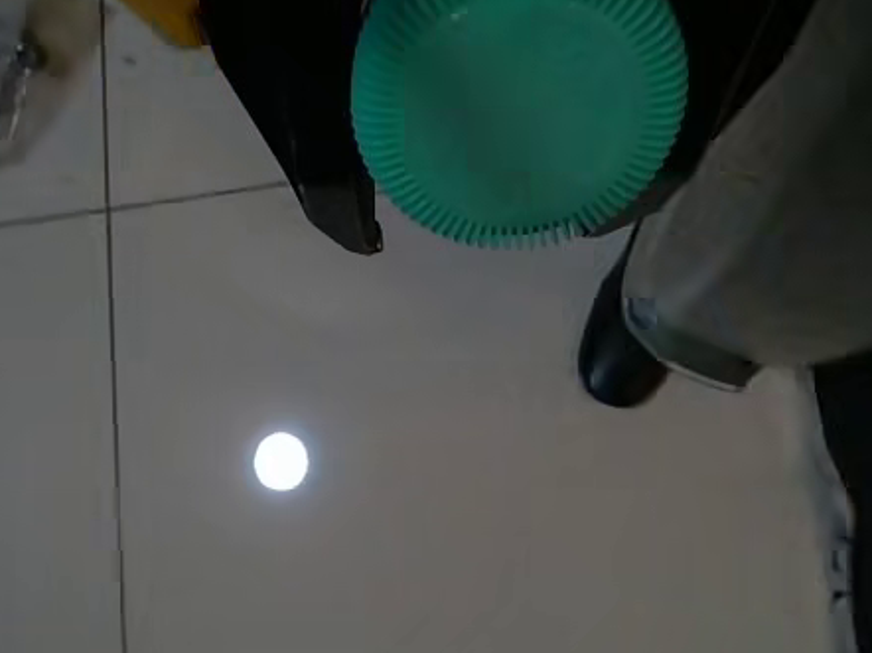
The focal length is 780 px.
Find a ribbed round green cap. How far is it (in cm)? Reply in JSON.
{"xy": [519, 72], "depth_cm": 6.8}
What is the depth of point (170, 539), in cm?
62.2
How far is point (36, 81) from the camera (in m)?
0.658
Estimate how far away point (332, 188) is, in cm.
8.4
